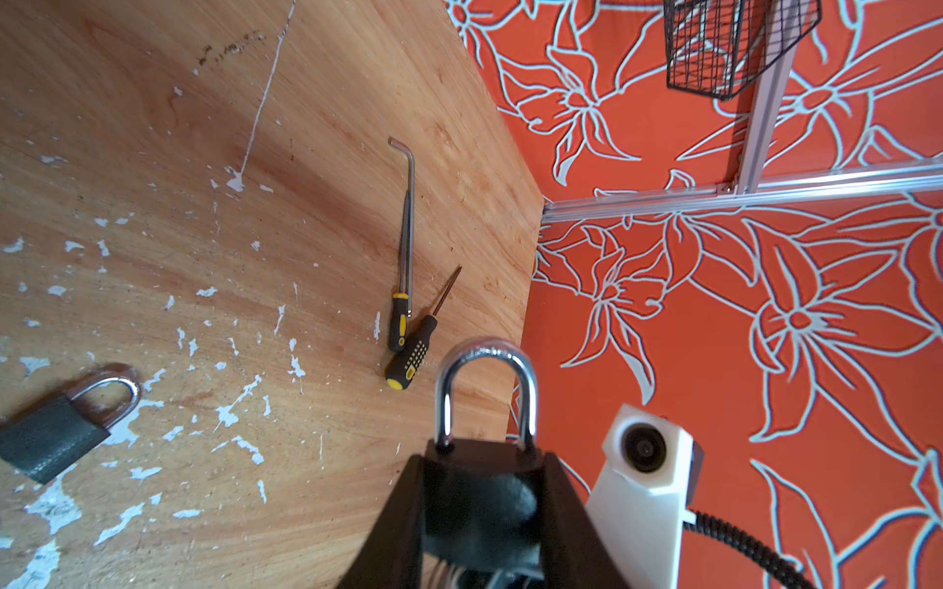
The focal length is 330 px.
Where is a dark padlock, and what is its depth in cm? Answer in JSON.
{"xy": [483, 485], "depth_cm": 8.2}
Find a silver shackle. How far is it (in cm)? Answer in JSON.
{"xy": [489, 346], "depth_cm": 9.7}
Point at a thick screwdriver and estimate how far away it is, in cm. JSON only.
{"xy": [407, 361], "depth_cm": 36.4}
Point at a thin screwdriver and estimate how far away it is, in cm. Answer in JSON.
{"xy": [401, 297], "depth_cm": 37.5}
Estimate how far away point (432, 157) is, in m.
0.435
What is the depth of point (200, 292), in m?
0.226
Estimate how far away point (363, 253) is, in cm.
34.2
